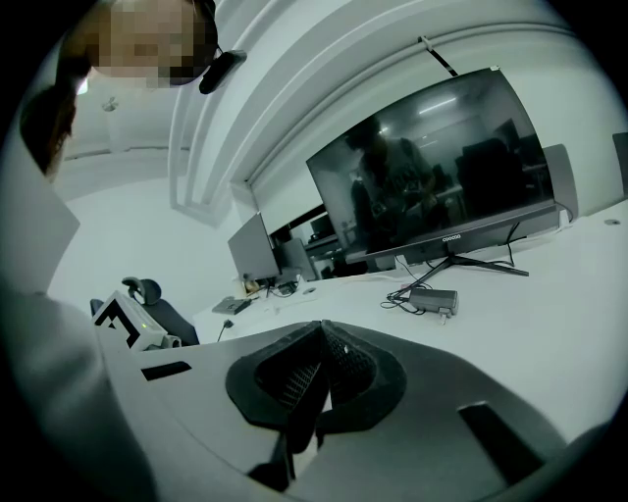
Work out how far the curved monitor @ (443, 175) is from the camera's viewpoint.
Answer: Roughly 24.6 centimetres.
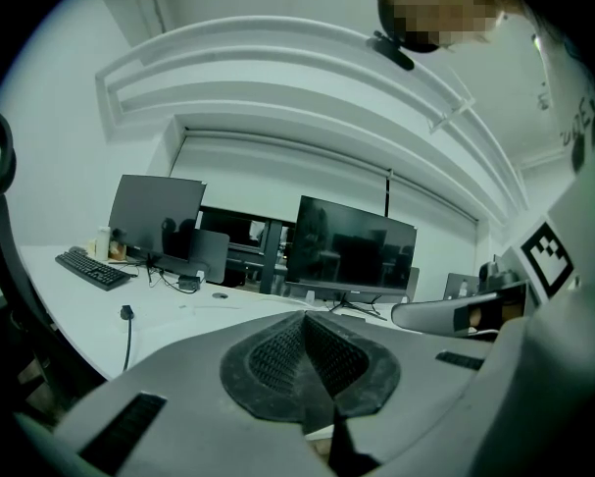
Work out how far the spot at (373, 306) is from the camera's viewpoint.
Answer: Roughly 69.4 centimetres.
